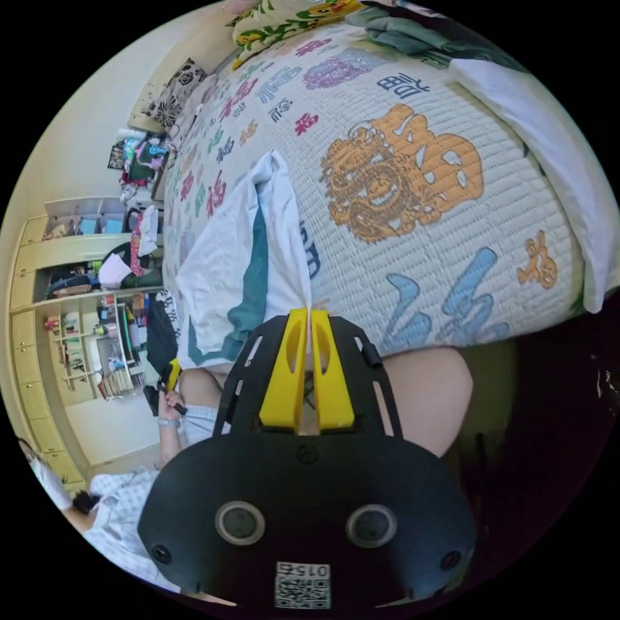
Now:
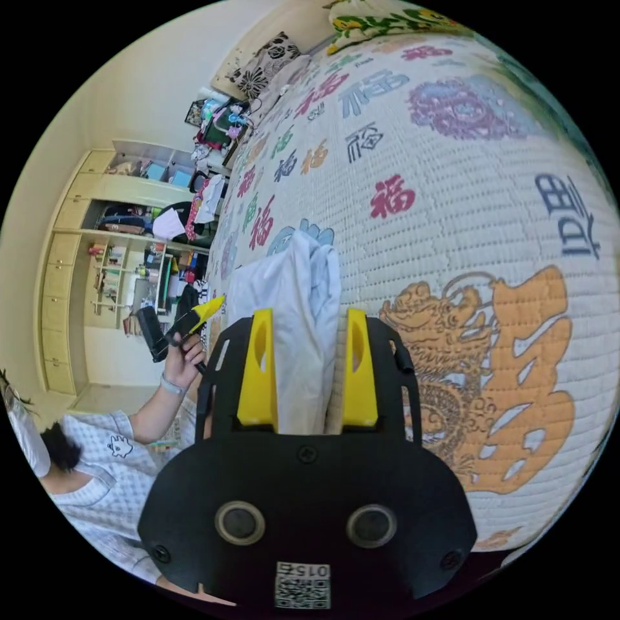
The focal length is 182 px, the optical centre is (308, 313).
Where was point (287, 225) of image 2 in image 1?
[240, 175]
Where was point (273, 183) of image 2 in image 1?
[217, 164]
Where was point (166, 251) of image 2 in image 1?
[118, 301]
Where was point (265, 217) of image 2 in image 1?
[217, 187]
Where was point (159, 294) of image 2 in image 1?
[124, 347]
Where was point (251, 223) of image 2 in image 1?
[204, 203]
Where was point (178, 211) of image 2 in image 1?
[119, 254]
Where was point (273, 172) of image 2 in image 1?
[214, 159]
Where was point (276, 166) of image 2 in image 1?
[215, 154]
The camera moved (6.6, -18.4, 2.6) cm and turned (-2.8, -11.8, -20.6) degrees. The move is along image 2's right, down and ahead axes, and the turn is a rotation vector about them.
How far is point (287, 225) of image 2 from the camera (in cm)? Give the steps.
Same point in image 1: (240, 175)
Lens distortion: too large to triangulate
Depth ~ 27.5 cm
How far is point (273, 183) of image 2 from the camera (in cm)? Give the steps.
Same point in image 1: (217, 164)
Lens distortion: too large to triangulate
Depth ~ 34.5 cm
